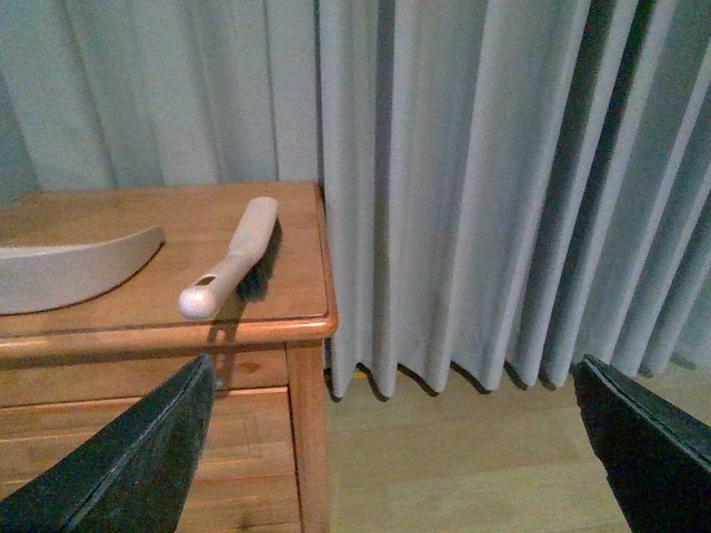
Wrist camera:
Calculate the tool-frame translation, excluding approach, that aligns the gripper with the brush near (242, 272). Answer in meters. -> left 0.111 meters, down 0.133 meters
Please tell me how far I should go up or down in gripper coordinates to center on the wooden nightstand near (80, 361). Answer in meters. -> down 0.215 meters
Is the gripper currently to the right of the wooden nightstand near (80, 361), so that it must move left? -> yes
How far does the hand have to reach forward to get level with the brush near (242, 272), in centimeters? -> 27.3 centimeters
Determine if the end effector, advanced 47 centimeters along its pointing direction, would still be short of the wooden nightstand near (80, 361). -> no
